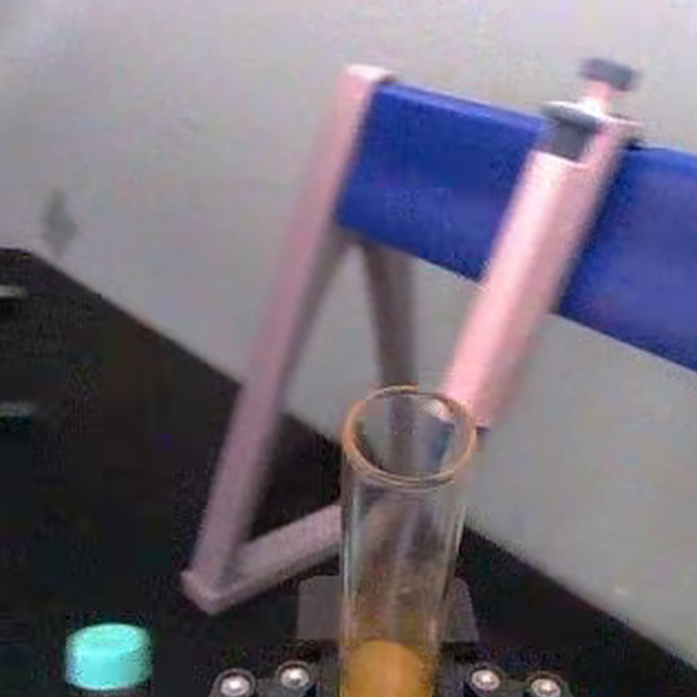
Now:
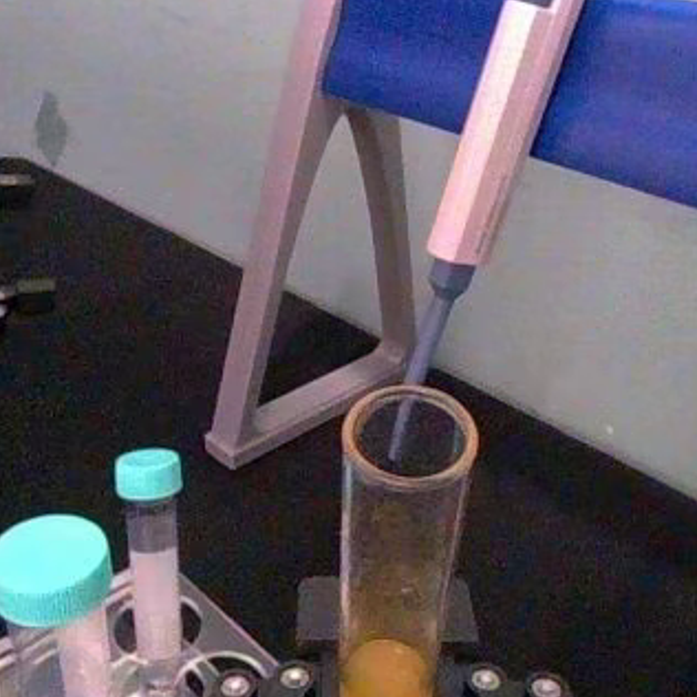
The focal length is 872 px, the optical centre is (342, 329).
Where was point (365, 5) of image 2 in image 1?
[384, 138]
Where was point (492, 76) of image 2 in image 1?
[518, 228]
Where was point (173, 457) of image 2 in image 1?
[140, 636]
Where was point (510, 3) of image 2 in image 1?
[538, 153]
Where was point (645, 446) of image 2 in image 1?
[661, 617]
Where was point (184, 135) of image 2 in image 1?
[190, 246]
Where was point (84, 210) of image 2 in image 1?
[82, 314]
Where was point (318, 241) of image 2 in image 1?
[320, 366]
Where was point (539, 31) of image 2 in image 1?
[568, 185]
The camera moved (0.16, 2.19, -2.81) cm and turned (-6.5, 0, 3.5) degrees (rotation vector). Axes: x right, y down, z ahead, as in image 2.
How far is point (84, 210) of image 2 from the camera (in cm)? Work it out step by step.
Same point in image 1: (82, 314)
Lens distortion: small
Without the rotation = (82, 314) rotated by (6.5, 0, -3.5) degrees = (77, 231)
Shift in y = 231 - 210 = 21 px
Pixels from centre = 231 - 329 = -98 px
Depth = (focal length × move down - pixels from centre × move ahead) / shift = (872 × 2.19 - (-98) × (-2.81)) / 21 = (1909.68 - 275.38) / 21 = 1634.3 / 21 = 77.8 cm
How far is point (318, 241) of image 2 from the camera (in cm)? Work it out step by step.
Same point in image 1: (320, 366)
Lens distortion: small
Without the rotation = (320, 366) rotated by (6.5, 0, -3.5) degrees = (319, 268)
Shift in y = 268 - 241 = 27 px
Pixels from centre = 268 - 329 = -61 px
Depth = (focal length × move down - pixels from centre × move ahead) / shift = (872 × 2.19 - (-61) × (-2.81)) / 27 = (1909.68 - 171.41) / 27 = 1738.27 / 27 = 64.4 cm
